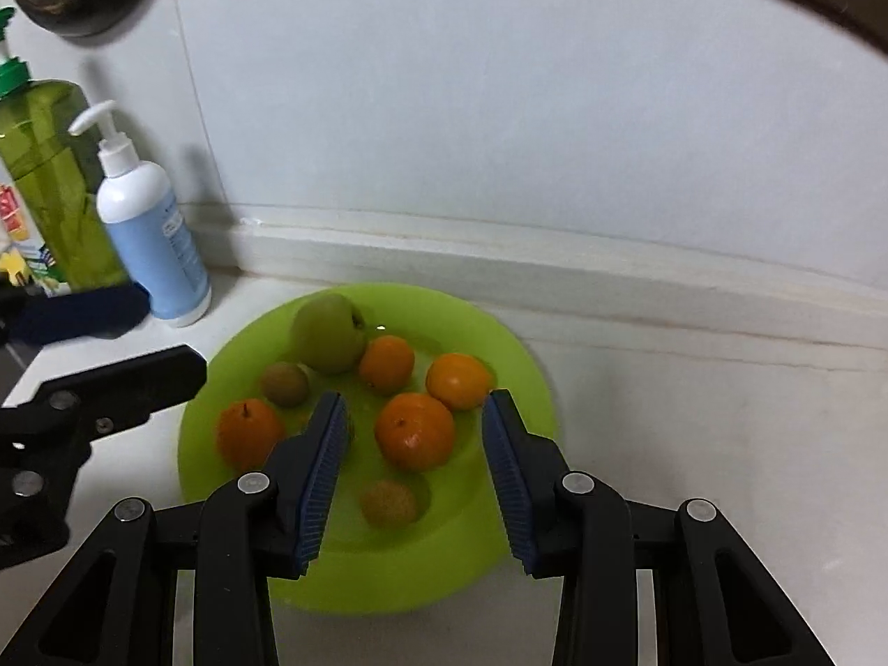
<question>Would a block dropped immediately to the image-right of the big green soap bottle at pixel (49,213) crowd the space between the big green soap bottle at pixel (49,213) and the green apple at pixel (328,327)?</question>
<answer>Yes</answer>
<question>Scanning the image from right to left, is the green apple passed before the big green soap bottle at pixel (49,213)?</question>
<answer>Yes</answer>
